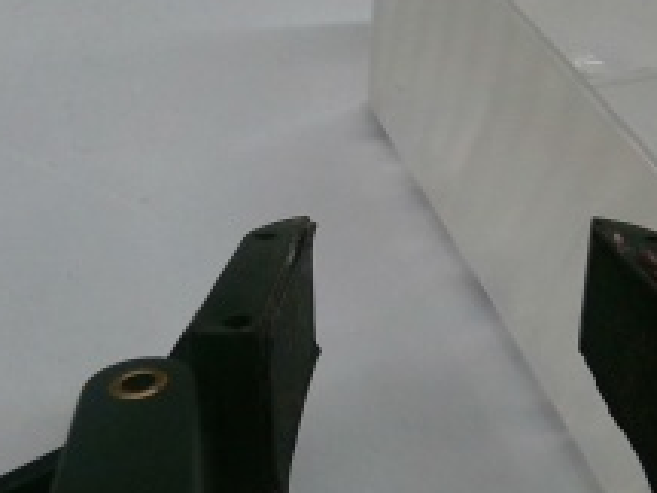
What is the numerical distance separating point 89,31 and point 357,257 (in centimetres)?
15.5

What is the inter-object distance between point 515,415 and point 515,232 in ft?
0.177

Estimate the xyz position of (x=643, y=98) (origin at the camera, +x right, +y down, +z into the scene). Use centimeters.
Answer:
(10.6, -4.9, 21.1)

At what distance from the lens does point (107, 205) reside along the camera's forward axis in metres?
0.224

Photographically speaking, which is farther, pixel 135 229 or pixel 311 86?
pixel 311 86

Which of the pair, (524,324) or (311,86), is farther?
(311,86)

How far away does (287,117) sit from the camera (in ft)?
0.858

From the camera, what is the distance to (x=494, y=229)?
0.636ft

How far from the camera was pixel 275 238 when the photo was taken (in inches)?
3.91

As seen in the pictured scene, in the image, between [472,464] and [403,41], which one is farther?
[403,41]

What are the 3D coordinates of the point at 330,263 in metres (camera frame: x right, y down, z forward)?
(0.001, 0.005, 0.218)

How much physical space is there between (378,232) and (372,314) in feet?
0.112

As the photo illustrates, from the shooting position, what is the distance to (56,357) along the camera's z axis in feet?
0.618

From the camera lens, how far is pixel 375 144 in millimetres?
257

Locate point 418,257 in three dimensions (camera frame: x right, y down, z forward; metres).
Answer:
(0.031, 0.004, 0.225)

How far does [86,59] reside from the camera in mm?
270

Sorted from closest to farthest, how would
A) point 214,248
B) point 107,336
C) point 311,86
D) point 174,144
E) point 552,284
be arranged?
1. point 552,284
2. point 107,336
3. point 214,248
4. point 174,144
5. point 311,86

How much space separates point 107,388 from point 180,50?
23.4 cm

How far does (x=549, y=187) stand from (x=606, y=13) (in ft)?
0.548

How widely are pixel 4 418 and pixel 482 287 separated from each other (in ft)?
0.459

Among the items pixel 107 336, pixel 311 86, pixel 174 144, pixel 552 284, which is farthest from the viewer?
pixel 311 86

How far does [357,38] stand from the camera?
30.3 centimetres

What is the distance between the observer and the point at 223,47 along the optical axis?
0.938 ft
